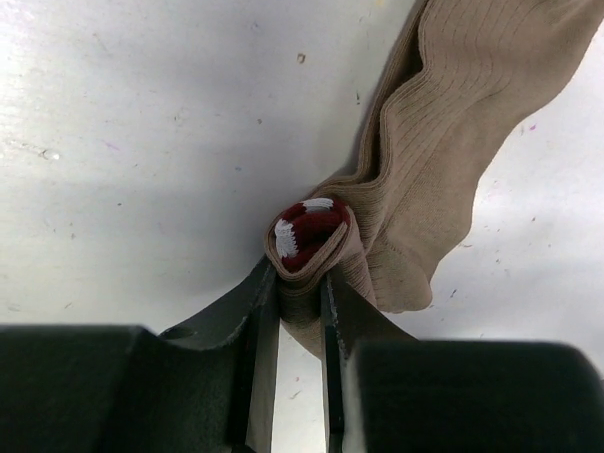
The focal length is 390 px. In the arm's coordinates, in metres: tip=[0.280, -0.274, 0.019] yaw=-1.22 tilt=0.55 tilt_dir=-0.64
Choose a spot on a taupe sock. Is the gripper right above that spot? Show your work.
Taupe sock: pixel (492, 43)
Going straight down, the gripper lands at: (291, 245)
Error right in the image ≈ 0.076 m
Error up in the image ≈ 0.071 m
Image right, in the arm's axes = (cos(yaw), sin(yaw)) = (cos(-1.22), sin(-1.22)) = (0.344, -0.939)
Image up, in the arm's axes = (-sin(yaw), cos(yaw)) = (0.939, 0.344)
Move = error right × image right + error up × image up = 0.076 × (0.344, -0.939) + 0.071 × (0.939, 0.344) = (0.093, -0.047) m
New position = tip + move = (0.280, -0.274) + (0.093, -0.047) = (0.373, -0.321) m
Distance to move = √(0.093² + (-0.047)²) = 0.104 m
Lined up (within 0.02 m)? 0.104 ≥ 0.02, so no
